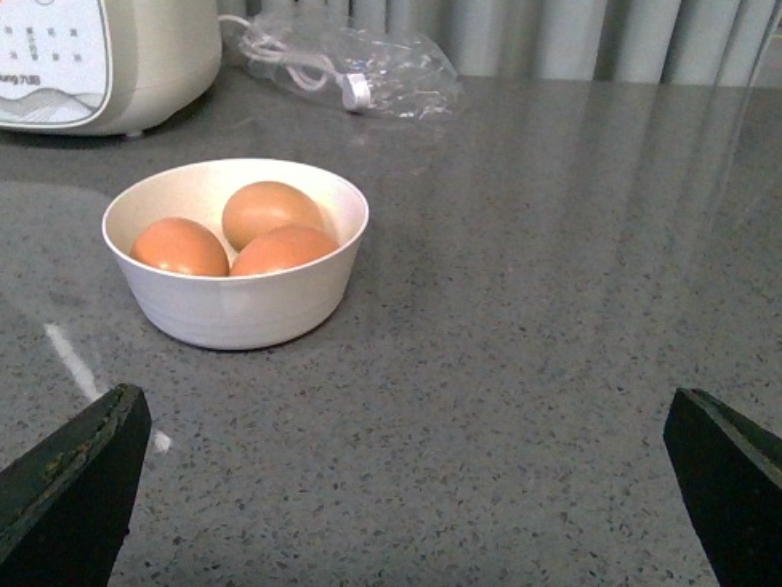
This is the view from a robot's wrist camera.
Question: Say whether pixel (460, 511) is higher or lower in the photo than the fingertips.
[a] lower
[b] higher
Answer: a

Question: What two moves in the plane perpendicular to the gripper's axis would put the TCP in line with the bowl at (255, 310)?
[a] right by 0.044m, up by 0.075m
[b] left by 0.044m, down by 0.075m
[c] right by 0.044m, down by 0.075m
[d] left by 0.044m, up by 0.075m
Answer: b

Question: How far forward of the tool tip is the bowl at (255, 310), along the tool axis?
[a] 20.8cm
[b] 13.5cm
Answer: b

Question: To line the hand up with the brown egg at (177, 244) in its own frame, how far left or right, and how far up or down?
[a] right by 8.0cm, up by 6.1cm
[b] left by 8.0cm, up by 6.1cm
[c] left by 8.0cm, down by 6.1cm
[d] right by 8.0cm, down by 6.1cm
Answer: c

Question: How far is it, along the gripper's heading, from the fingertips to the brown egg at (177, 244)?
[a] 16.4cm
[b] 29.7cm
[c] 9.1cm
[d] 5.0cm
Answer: a

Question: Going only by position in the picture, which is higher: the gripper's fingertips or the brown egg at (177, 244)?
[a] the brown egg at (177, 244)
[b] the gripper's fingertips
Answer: a

